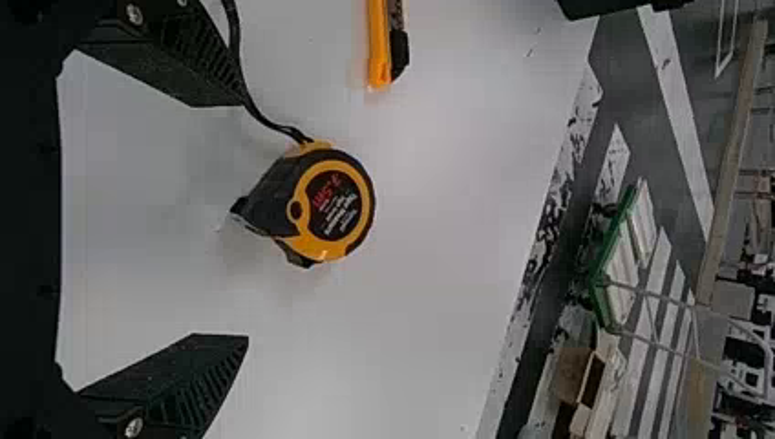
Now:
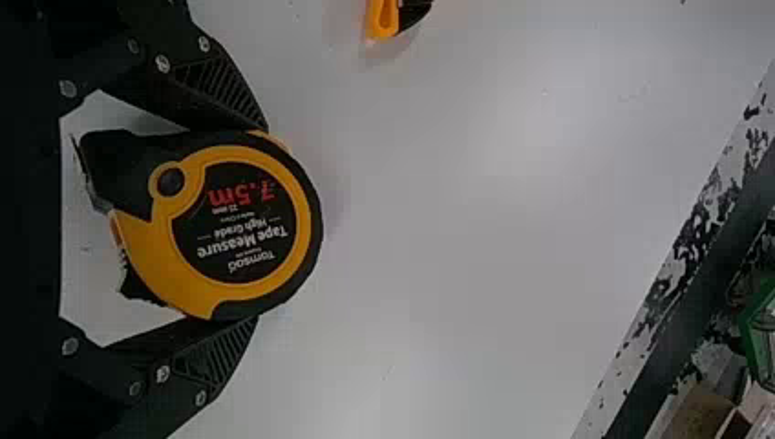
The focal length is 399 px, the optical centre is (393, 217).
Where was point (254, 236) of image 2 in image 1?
[343, 208]
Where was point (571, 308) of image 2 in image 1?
[492, 257]
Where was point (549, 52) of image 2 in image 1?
[463, 90]
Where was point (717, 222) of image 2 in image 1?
[562, 208]
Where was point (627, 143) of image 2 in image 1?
[511, 145]
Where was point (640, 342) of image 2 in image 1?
[522, 315]
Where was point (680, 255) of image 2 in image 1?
[541, 237]
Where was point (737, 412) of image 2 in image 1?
[595, 355]
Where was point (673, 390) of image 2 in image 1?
[550, 350]
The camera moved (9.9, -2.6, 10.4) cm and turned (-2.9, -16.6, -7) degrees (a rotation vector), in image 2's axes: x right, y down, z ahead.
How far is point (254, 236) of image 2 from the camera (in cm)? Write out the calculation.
Same point in image 1: (343, 208)
Lens distortion: small
With the camera's turn undone = (343, 208) rotated by (2.9, 16.6, 7) degrees = (462, 189)
Parallax in x = 462 − 254 = 208 px
Pixels from centre = 462 − 393 = 69 px
Depth = (focal length × move right − pixels from centre × move ahead) / parallax = (399 × 9.9 − 69 × 10.4) / 208 = (3950.1 − 717.6) / 208 = 3232.5 / 208 = 15.5 cm
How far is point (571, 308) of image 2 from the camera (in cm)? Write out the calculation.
Same point in image 1: (492, 257)
Lens distortion: small
With the camera's turn undone = (492, 257) rotated by (2.9, 16.6, 7) degrees = (622, 261)
Parallax in x = 622 − 571 = 51 px
Pixels from centre = 622 − 393 = 229 px
Depth = (focal length × move right − pixels from centre × move ahead) / parallax = (399 × 9.9 − 229 × 10.4) / 51 = (3950.1 − 2381.6) / 51 = 1568.5 / 51 = 30.8 cm
